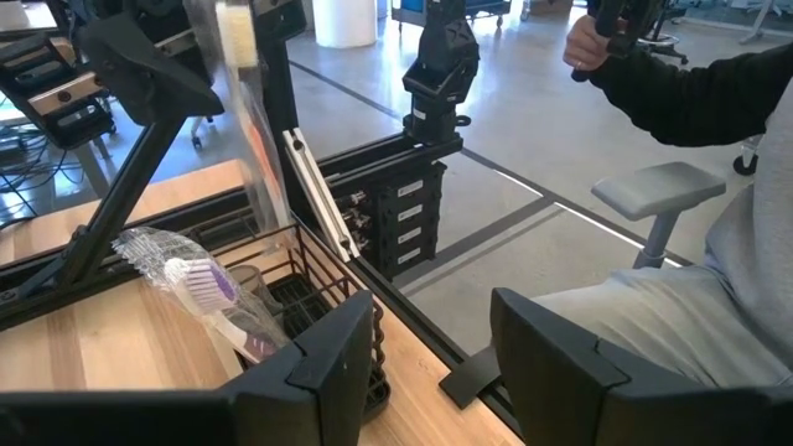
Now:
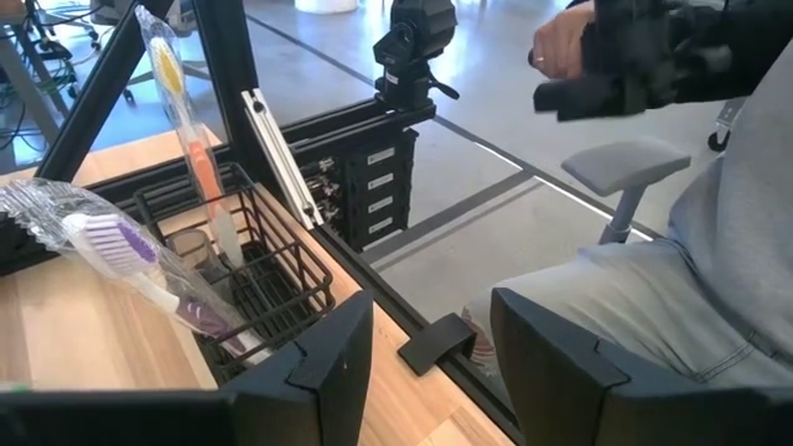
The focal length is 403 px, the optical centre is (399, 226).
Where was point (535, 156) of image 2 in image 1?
[559, 182]
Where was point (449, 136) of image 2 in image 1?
[468, 164]
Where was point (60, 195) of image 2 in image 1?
[164, 242]
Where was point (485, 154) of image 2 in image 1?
[504, 181]
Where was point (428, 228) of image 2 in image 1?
[451, 256]
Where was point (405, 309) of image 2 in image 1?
[444, 340]
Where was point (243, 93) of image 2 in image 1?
[284, 132]
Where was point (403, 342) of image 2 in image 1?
[444, 375]
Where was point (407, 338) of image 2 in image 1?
[448, 371]
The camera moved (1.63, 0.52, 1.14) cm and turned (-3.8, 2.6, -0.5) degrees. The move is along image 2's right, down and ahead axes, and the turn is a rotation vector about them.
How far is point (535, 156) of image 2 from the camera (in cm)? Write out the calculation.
Match in image 1: (559, 182)
Lens distortion: small
Without the rotation = (559, 182) rotated by (3.8, -2.6, 0.5) degrees = (540, 157)
Disparity in x = 540 − 535 = 5 px, too small to triangulate
Estimated depth ≈ 219.4 cm
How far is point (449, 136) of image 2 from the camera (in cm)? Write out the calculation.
Match in image 1: (468, 164)
Lens distortion: small
Without the rotation = (468, 164) rotated by (3.8, -2.6, 0.5) degrees = (451, 137)
Disparity in x = 451 − 449 = 2 px, too small to triangulate
Estimated depth ≈ 234.5 cm
